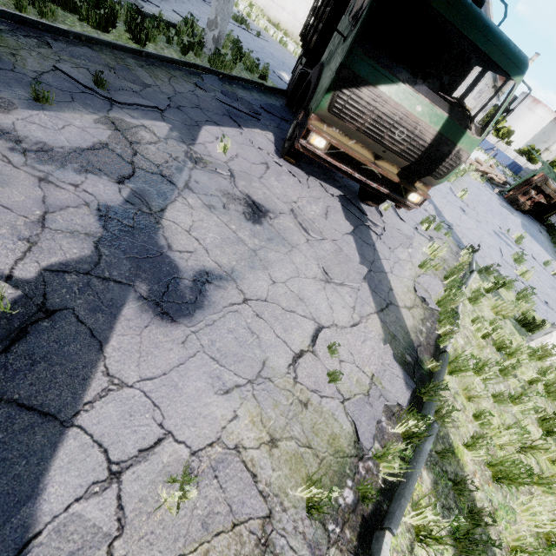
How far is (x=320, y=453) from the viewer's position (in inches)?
104

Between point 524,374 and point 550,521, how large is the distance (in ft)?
9.49

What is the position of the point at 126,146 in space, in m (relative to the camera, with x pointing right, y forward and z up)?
(-2.28, 4.18, 1.98)

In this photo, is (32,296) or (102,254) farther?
(102,254)

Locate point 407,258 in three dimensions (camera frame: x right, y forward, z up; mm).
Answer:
(3013, 6492, 456)

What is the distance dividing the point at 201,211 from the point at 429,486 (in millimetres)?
4365

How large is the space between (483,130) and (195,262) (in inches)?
217

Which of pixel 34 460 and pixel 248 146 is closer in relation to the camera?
pixel 34 460

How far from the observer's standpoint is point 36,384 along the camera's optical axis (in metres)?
2.00

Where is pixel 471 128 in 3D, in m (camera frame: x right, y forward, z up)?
(3.34, 4.80, 2.59)

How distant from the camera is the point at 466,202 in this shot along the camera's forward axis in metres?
14.6

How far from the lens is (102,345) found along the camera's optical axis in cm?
236

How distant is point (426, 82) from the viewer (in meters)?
6.18

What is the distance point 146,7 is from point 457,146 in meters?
11.0

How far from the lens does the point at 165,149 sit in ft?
15.1

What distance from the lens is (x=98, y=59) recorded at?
17.7 ft

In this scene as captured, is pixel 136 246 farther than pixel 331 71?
No

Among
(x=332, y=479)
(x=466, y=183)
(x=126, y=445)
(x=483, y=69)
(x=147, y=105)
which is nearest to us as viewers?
(x=126, y=445)

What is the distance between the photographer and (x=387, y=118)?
15.0 feet

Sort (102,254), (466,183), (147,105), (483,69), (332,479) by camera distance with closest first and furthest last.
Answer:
(332,479) → (102,254) → (147,105) → (483,69) → (466,183)

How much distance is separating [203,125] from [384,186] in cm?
392

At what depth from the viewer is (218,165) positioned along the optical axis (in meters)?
5.03

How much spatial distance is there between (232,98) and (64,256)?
688cm
